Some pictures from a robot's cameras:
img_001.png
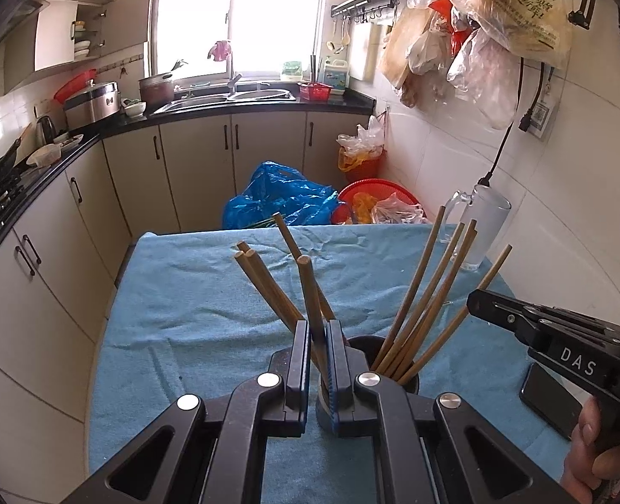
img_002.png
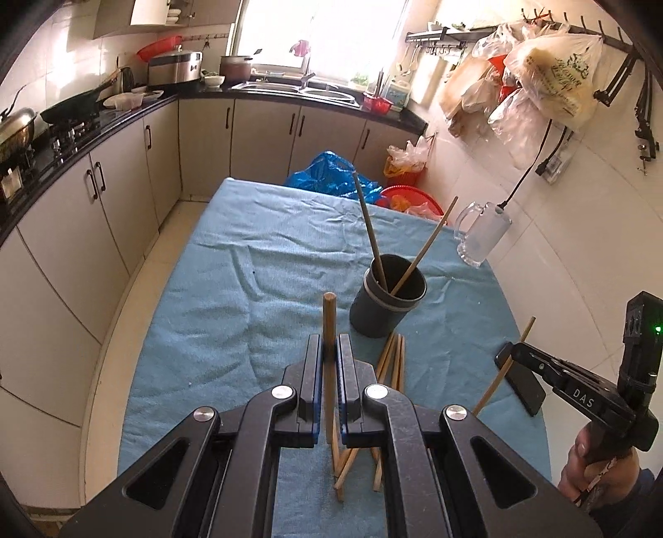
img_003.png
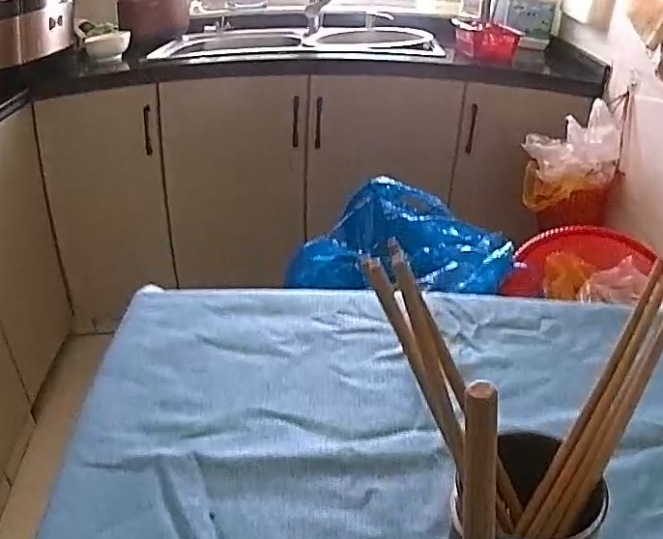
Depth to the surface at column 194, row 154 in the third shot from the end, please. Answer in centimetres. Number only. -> 116.1
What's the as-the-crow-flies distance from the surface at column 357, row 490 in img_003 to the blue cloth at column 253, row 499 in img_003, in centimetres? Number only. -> 7.4
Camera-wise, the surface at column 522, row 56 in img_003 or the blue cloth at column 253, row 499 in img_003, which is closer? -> blue cloth at column 253, row 499 in img_003
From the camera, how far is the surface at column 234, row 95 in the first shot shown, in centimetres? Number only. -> 126.8
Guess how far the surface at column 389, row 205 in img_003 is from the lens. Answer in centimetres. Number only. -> 96.3
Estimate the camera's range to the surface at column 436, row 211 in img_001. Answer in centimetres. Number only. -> 83.2
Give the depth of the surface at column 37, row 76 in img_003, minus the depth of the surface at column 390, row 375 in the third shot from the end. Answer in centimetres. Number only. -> 117.2
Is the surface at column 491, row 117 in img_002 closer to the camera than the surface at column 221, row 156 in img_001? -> yes
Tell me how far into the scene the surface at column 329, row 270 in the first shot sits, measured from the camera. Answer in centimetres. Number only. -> 40.8
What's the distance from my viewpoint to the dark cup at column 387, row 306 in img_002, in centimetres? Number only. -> 30.7
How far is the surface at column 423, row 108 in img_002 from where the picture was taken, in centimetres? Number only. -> 122.9
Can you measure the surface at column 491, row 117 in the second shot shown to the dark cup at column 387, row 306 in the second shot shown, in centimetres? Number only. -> 70.1
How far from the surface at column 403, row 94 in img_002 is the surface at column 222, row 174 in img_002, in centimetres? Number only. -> 132.7
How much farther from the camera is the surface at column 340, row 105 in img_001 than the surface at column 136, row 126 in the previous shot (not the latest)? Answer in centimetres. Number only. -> 41.3
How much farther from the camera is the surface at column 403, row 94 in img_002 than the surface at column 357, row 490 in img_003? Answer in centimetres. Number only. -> 97.5
